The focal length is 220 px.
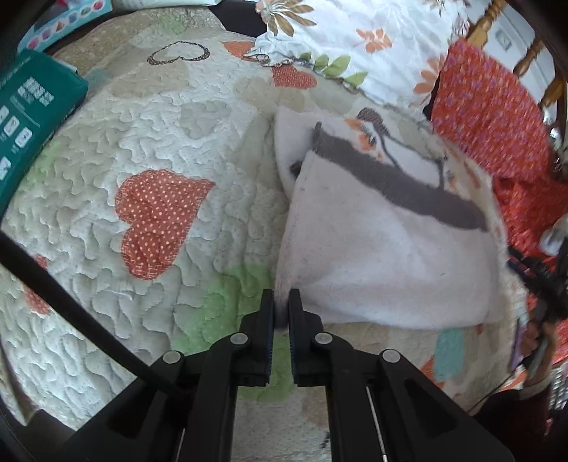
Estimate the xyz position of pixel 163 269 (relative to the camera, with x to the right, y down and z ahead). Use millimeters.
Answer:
(-79, 21, 132)

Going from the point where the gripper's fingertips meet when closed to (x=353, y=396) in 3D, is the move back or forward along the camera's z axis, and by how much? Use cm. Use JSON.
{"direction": "back", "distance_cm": 8.3}

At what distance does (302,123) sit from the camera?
9.13 inches

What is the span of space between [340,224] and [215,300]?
0.334 feet

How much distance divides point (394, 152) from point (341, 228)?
241 mm

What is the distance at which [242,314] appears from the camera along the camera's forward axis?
0.453 feet

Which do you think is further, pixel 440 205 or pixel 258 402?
pixel 440 205

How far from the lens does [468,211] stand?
0.291m

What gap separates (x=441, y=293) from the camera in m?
0.192

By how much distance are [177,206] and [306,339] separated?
132 millimetres

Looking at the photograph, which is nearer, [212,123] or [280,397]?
[280,397]

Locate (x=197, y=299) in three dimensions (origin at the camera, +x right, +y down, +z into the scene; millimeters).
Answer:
(-54, 39, 131)

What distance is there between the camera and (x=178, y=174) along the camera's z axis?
166 millimetres

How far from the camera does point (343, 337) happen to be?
0.155 m

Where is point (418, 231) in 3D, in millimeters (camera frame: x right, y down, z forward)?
(158, -8, 217)

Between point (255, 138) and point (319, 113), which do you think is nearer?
point (255, 138)

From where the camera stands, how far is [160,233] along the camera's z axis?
14.1 cm

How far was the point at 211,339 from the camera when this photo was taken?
4.88 inches

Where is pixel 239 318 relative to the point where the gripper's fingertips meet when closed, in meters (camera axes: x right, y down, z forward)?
(-0.027, 0.018, 0.006)

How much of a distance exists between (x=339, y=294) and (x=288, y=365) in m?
0.062

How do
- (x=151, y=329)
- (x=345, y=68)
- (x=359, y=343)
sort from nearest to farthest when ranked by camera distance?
(x=151, y=329), (x=359, y=343), (x=345, y=68)

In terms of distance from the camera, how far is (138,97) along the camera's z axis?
0.177m

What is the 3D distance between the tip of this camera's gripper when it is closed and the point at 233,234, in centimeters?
5.9

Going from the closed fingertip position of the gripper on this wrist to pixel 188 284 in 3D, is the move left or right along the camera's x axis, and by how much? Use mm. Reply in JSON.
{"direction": "left", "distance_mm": 61}

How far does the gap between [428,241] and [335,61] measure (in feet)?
1.157

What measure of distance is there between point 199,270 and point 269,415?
11.6 centimetres

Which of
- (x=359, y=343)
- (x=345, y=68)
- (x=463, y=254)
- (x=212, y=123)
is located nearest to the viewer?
(x=359, y=343)
